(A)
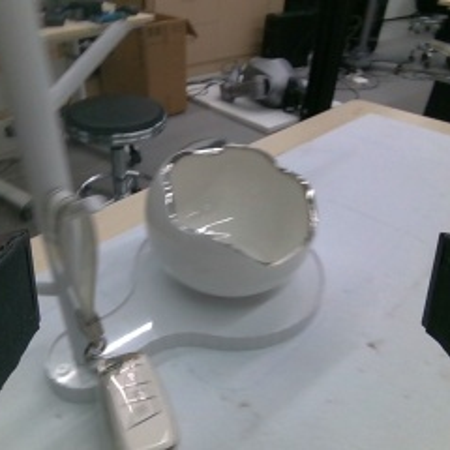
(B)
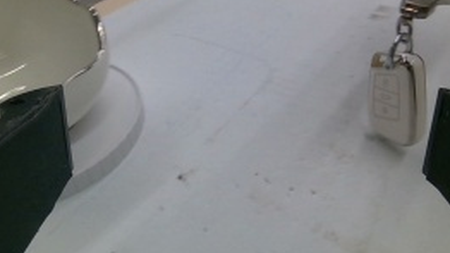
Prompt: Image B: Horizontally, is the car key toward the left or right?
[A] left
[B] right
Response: [B]

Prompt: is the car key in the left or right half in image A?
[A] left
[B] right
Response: [A]

